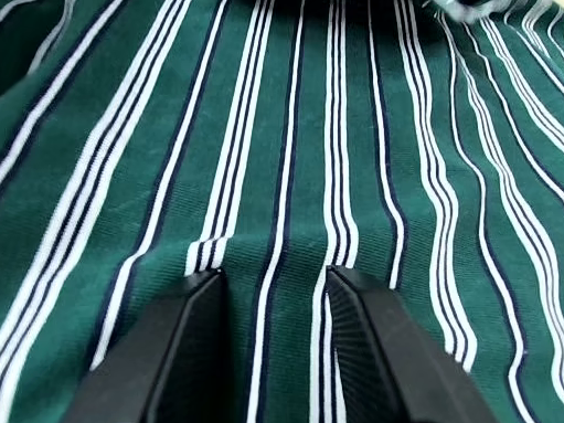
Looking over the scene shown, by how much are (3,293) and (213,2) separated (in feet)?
0.460

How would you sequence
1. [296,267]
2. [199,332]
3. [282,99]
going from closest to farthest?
[199,332] → [296,267] → [282,99]

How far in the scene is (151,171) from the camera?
11.0cm

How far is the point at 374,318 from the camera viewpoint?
2.66 inches

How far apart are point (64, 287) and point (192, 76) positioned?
91mm

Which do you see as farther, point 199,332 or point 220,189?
point 220,189

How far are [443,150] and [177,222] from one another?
11.4 centimetres

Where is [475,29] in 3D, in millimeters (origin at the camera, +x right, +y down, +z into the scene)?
(110, -103, 197)

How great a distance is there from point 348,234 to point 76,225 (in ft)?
0.270

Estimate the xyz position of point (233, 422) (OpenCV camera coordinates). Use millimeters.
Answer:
(-13, 55, 83)

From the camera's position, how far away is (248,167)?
12.2cm

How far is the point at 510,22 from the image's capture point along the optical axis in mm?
212

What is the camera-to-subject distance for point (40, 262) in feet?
0.288

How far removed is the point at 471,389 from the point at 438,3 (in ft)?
0.640

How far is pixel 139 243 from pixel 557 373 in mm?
139

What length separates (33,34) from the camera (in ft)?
0.391

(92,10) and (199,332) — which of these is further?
(92,10)

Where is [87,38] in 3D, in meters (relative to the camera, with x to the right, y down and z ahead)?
(-0.071, -0.063, 0.128)

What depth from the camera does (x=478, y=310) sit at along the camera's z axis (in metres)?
0.112

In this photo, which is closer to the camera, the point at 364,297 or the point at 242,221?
the point at 364,297

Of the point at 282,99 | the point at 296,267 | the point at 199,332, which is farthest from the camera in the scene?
the point at 282,99

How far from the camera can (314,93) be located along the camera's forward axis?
0.151 meters

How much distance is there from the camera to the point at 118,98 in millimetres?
120
